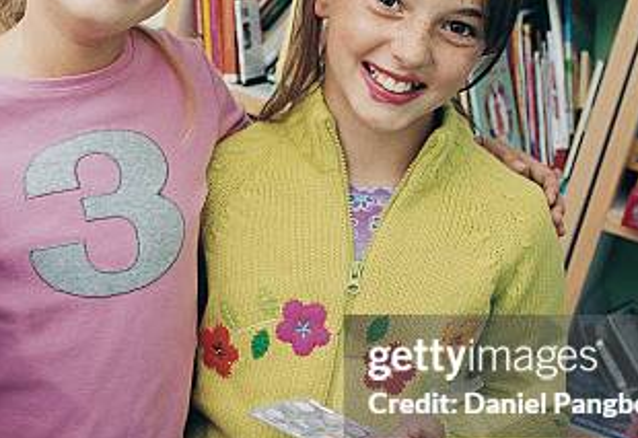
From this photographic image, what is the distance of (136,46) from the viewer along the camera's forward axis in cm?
124

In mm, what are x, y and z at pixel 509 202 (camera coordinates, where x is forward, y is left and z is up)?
(1292, -198, 17)

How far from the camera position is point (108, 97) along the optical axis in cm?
116

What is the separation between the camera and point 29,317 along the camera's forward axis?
109 centimetres

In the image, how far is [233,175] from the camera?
127 centimetres

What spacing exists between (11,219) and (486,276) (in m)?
0.48

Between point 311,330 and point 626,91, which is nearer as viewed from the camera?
point 311,330

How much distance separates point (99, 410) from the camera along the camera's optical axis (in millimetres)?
1123

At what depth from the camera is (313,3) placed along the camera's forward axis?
4.40 ft

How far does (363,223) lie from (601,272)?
44.4 inches

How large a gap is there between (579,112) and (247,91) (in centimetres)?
57

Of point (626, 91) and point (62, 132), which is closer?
point (62, 132)

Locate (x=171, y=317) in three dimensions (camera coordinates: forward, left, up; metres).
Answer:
(1.16, 0.14, -0.09)

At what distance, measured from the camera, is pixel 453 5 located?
1.20 metres

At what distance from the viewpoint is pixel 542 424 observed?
1317 mm

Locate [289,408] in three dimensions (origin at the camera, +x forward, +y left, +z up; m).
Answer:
(1.18, 0.03, -0.18)

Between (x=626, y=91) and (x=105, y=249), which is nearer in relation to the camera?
(x=105, y=249)

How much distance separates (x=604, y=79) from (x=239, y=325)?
36.9 inches

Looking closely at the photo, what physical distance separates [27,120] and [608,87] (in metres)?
1.08

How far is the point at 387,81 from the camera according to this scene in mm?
1216

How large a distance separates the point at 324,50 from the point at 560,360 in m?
0.42
